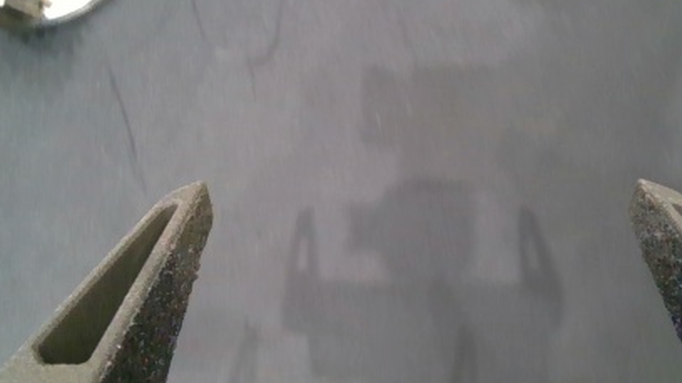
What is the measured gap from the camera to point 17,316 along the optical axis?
0.285 meters

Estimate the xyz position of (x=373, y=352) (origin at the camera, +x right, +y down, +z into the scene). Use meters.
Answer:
(0.016, 0.078, 0.260)

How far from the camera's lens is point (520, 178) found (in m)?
0.251

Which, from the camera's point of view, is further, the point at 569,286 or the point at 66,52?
the point at 66,52

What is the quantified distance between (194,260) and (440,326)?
167 mm

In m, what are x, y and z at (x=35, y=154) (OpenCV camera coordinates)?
(-0.153, -0.018, 0.283)

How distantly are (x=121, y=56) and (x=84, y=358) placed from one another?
0.223m

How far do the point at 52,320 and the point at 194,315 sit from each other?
0.635ft

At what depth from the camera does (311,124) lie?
0.264 m

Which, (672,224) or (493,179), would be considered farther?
(493,179)

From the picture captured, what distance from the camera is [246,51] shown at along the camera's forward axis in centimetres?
26.8

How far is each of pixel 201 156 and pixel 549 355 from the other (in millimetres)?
193

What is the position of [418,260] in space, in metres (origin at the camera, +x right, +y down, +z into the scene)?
(0.038, 0.033, 0.257)

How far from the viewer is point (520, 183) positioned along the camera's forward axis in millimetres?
251

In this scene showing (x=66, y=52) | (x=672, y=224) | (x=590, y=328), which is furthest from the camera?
(x=66, y=52)

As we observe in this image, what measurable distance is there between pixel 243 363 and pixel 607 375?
0.176m

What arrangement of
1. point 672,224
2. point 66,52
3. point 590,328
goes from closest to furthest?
point 672,224 → point 590,328 → point 66,52

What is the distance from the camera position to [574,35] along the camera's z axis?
0.248m

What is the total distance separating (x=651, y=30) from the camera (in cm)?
24.3

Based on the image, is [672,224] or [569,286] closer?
[672,224]

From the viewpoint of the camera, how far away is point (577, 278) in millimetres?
247

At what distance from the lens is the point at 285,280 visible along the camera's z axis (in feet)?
0.872

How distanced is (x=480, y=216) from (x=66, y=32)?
0.223 m
